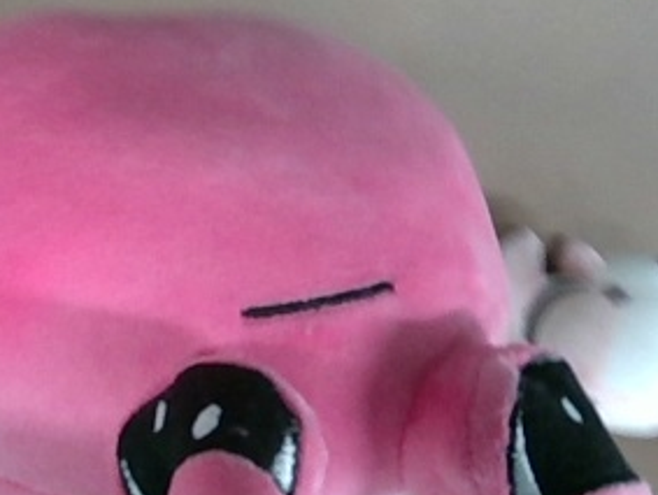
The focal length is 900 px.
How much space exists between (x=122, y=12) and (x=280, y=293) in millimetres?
333

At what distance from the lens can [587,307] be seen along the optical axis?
55.9 centimetres

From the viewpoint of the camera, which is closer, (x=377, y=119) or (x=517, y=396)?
(x=517, y=396)

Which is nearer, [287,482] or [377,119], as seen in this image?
[287,482]

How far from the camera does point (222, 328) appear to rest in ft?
0.624

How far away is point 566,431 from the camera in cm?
17.7

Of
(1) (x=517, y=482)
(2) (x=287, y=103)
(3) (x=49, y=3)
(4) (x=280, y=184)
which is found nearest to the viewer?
(1) (x=517, y=482)

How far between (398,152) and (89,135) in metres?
0.076

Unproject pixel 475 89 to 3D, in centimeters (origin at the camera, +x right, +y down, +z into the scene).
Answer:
(9.4, -10.2, 58.8)

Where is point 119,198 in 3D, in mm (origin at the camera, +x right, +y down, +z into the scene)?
(-46, -11, 199)

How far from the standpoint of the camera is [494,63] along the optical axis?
1.920 ft

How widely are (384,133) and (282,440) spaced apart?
0.353ft

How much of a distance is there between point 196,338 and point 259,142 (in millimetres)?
50

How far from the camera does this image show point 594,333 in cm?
54.4

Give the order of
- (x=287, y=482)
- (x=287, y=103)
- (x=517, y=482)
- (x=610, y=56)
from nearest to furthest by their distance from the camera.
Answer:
(x=287, y=482) → (x=517, y=482) → (x=287, y=103) → (x=610, y=56)

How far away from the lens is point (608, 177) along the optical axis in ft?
2.176

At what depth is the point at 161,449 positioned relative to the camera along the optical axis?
14.9 centimetres

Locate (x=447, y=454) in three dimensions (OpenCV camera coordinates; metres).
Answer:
(0.024, 0.042, 0.182)

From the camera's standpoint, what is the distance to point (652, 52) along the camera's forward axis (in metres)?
0.630

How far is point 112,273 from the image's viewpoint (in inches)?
7.60

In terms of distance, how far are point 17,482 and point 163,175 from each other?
0.073m

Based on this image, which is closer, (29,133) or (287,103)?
(29,133)
